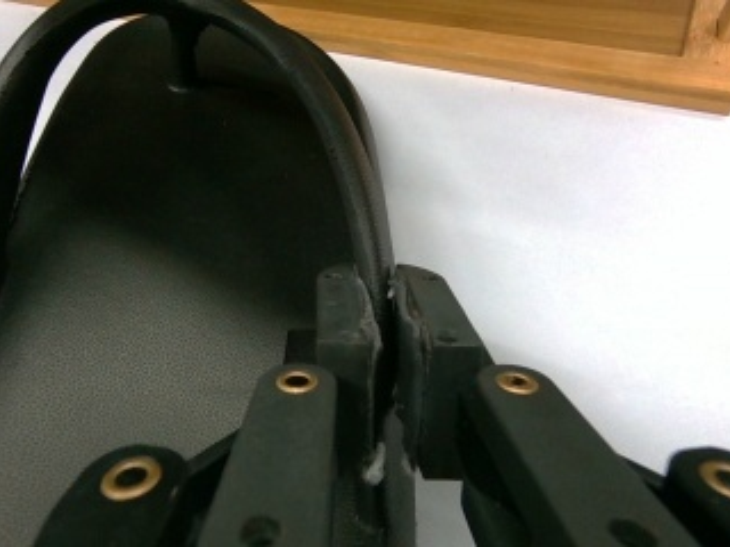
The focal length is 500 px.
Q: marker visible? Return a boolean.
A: False
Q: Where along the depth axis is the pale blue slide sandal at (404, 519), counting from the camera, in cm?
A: No pale blue slide sandal in this image
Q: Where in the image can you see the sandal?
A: (110, 343)
